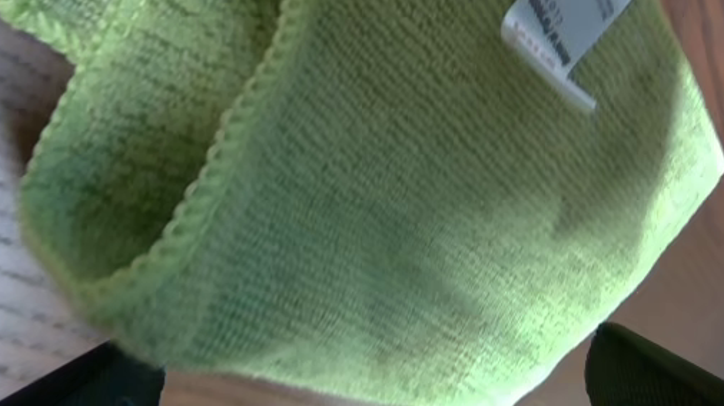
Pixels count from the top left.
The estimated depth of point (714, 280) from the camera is 274 mm.
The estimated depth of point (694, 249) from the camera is 245 mm.
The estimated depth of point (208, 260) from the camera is 67 mm.
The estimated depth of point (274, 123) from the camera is 70 mm.
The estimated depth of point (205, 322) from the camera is 71 mm.
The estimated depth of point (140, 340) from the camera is 65 mm.
